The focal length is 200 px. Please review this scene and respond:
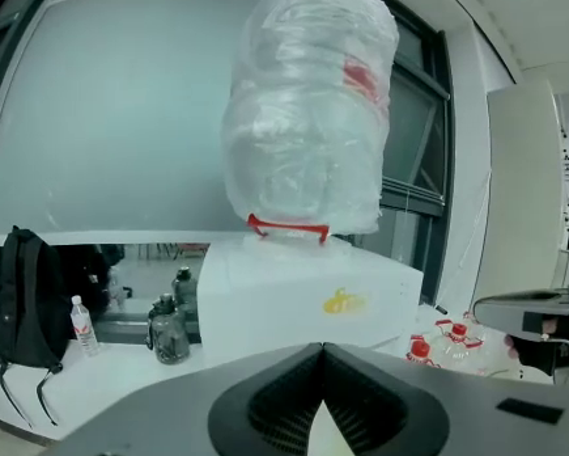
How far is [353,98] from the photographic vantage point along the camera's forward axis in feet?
0.674

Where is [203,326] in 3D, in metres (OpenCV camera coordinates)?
(-0.072, 0.083, 0.155)

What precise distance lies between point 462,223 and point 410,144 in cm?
61.9

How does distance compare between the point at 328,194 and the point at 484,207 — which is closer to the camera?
the point at 328,194

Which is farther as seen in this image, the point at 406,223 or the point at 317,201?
the point at 406,223

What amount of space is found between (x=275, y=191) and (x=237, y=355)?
17.3cm

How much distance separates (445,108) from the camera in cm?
97.5

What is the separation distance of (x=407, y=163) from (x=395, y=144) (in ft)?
0.570

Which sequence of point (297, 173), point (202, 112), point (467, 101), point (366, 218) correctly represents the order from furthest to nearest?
point (467, 101) → point (202, 112) → point (366, 218) → point (297, 173)

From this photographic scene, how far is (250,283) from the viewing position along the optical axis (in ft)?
0.553

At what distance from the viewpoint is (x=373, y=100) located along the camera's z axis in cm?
22.1

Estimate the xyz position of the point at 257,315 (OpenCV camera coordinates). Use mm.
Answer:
(-26, 77, 167)

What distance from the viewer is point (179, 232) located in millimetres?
735

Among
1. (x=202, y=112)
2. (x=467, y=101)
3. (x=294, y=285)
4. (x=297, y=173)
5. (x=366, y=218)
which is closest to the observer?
(x=294, y=285)

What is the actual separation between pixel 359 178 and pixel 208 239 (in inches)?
26.44

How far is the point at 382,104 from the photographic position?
23.7 cm

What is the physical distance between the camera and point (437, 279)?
3.420ft

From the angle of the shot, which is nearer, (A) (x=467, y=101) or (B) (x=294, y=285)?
(B) (x=294, y=285)

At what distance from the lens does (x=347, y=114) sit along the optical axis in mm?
203

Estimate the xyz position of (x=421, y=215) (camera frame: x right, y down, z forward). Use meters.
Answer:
(0.928, -0.099, 1.147)

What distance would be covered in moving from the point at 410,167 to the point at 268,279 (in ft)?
4.520

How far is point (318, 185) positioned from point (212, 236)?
2.103 ft

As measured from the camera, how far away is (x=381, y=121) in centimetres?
22.8
